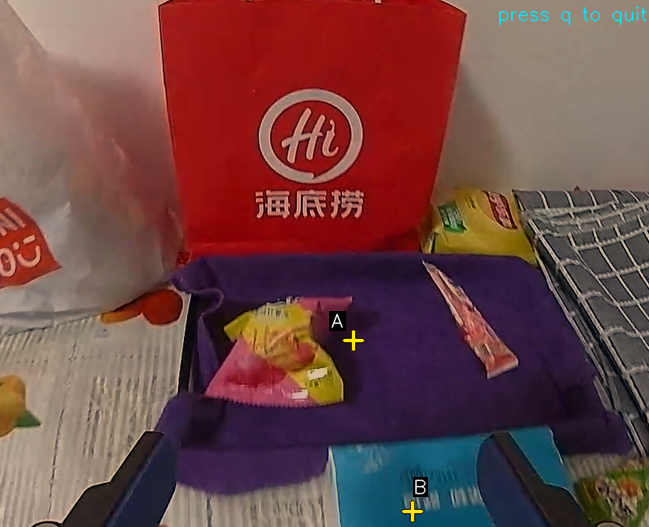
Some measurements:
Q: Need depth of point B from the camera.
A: approx. 23.3 cm
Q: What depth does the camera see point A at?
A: approx. 40.6 cm
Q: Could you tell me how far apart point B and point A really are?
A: approx. 18.8 cm
